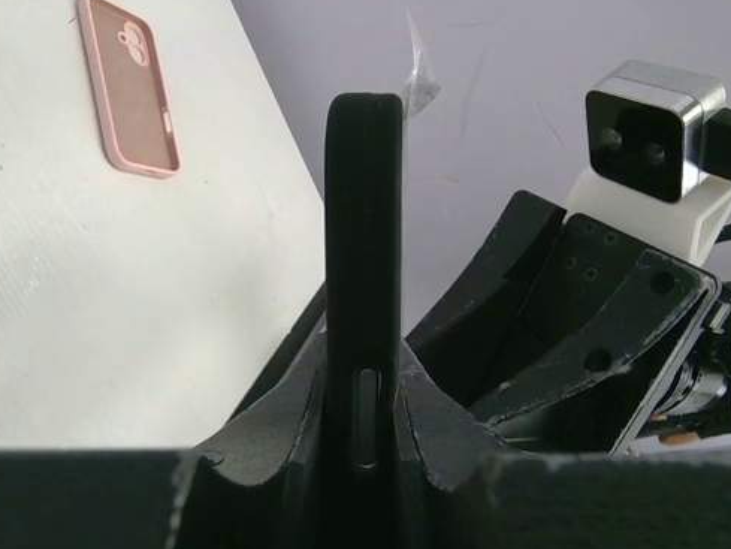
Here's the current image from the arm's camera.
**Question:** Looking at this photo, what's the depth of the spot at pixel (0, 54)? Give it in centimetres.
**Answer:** Depth: 39.5 cm.

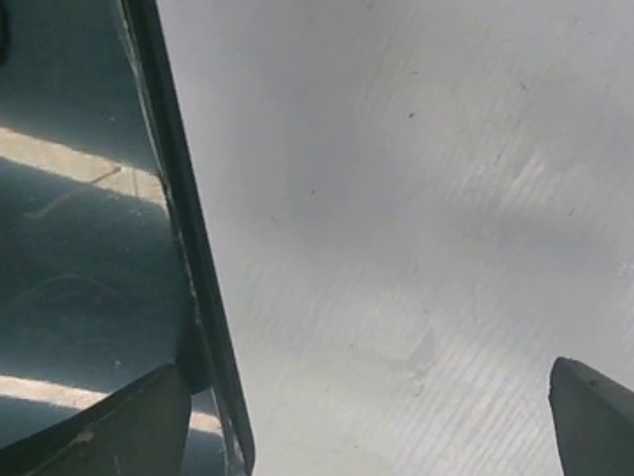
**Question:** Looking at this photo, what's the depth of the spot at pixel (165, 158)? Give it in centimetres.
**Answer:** Depth: 14.1 cm.

